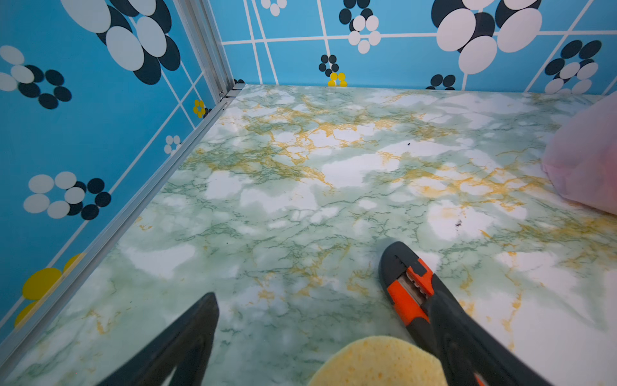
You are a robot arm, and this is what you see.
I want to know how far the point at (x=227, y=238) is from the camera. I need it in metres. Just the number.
0.204
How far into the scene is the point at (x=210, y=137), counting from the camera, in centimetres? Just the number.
31.0
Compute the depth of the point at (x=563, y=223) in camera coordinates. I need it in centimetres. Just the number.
19.6
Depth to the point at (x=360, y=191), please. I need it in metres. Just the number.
0.233
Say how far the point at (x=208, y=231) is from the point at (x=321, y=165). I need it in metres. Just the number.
0.137
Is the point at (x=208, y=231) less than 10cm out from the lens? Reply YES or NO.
NO
